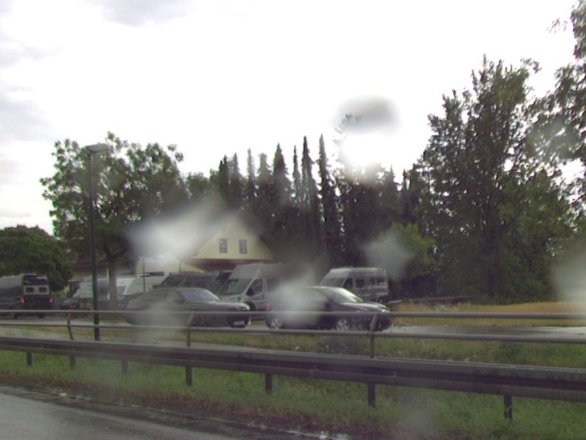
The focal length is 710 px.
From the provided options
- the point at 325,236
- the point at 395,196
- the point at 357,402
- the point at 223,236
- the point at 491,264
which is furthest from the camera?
the point at 395,196

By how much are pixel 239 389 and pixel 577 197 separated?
1565cm

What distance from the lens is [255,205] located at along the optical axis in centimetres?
7296

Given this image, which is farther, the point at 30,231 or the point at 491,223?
the point at 30,231

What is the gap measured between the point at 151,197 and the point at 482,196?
59.9ft

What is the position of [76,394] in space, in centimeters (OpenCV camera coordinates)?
(-382, 301, 1269)

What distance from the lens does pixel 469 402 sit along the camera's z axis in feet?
29.4

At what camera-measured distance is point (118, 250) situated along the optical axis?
38616 mm

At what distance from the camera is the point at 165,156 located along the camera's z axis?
140 feet

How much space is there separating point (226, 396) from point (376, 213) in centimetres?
5565

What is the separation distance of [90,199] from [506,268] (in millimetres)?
24183

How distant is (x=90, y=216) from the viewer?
38.7 m

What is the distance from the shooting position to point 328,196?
66319mm

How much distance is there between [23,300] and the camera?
4612cm

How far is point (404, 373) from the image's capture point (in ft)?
26.9

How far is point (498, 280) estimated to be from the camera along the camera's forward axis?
37533mm

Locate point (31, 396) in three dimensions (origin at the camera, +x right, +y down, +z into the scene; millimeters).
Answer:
(-4262, 2822, 11757)

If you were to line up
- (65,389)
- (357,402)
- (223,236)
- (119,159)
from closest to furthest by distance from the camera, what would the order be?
(357,402)
(65,389)
(119,159)
(223,236)

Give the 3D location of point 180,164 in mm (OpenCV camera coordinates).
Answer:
(-6889, -3230, 45236)

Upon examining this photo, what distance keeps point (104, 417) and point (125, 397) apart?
77.9 inches

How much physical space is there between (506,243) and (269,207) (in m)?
37.6

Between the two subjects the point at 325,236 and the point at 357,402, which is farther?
the point at 325,236

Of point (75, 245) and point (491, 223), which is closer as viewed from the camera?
point (491, 223)
